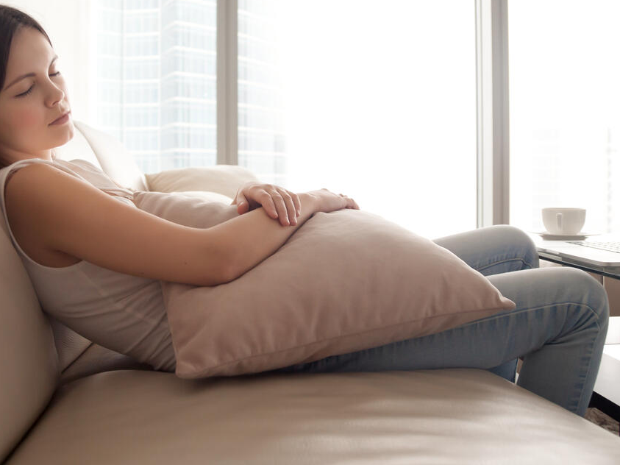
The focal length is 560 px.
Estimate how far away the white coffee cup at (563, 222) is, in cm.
169.8
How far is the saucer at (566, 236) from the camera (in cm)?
166.9
